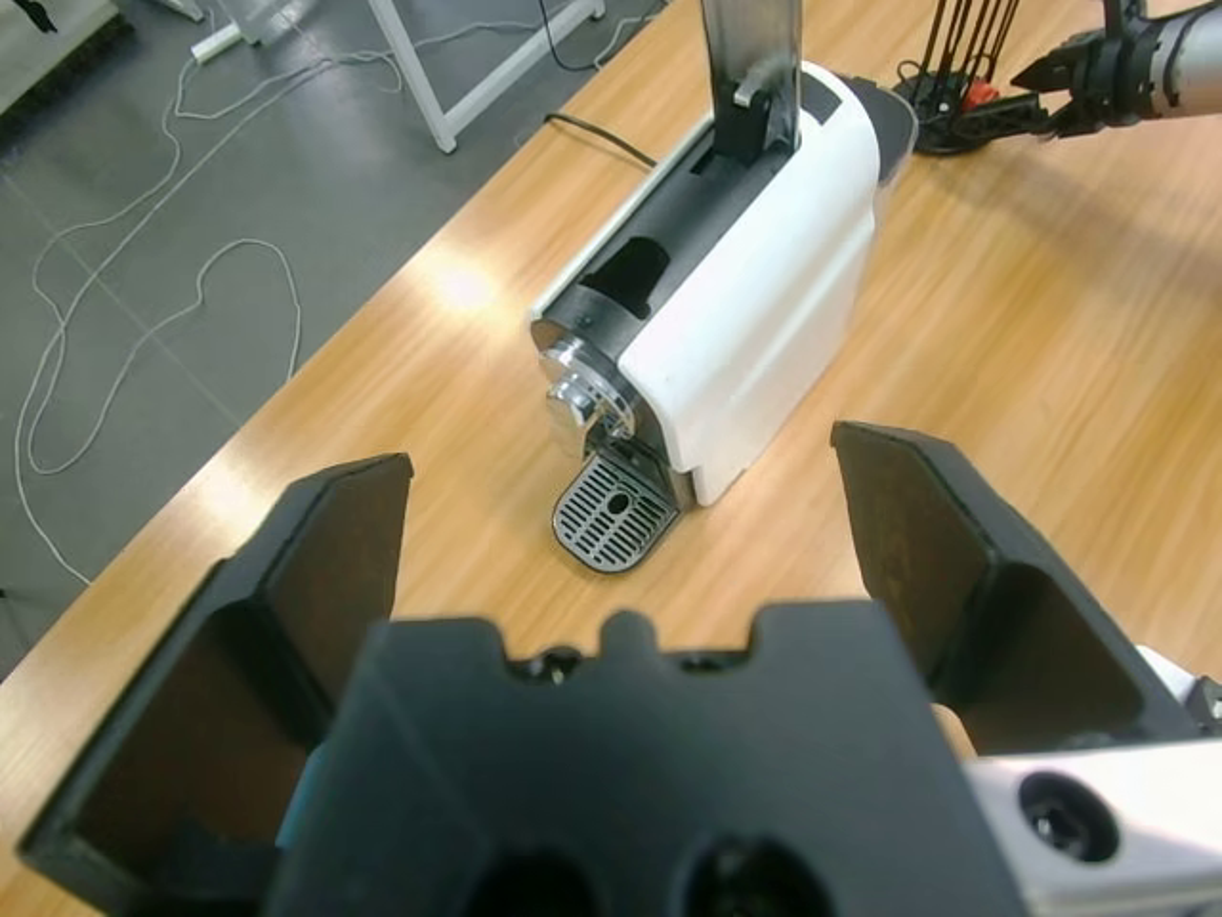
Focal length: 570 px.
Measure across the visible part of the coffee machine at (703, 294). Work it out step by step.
Physical span ≈ 32.7 cm
Edges: (566, 547), (826, 71)
Span in pixels = √((826 - 566)² + (547 - 71)²) = 542 px
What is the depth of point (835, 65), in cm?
58.1
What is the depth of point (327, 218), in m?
1.75
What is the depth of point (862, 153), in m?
0.29
